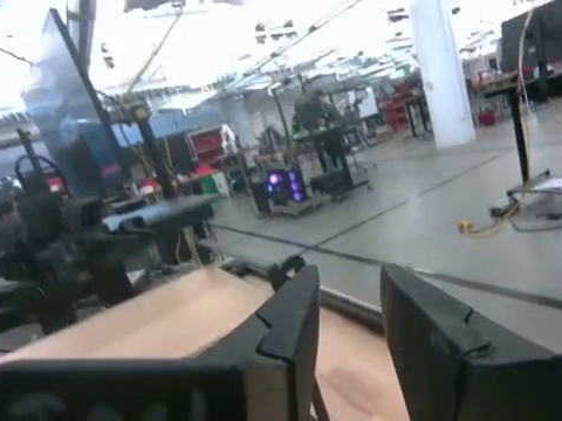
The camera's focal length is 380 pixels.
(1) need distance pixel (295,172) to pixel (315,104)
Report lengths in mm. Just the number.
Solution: 965
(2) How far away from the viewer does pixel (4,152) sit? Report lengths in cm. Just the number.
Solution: 429.4
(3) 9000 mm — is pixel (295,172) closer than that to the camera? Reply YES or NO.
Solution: YES.
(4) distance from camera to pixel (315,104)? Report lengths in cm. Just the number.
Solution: 504.5
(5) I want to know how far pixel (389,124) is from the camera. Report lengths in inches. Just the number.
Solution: 224.4
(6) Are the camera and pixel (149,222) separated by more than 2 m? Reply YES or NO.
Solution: NO.
